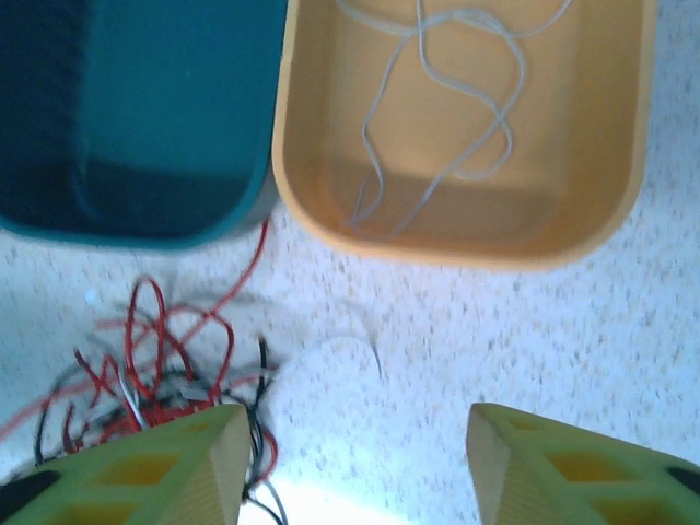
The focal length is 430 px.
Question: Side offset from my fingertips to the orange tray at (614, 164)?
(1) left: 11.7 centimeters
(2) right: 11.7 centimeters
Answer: (2)

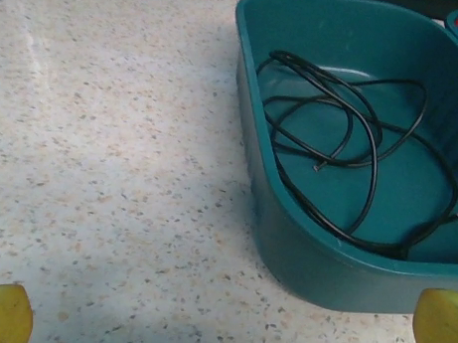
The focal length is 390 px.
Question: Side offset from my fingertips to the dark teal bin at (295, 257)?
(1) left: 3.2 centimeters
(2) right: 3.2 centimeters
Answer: (2)

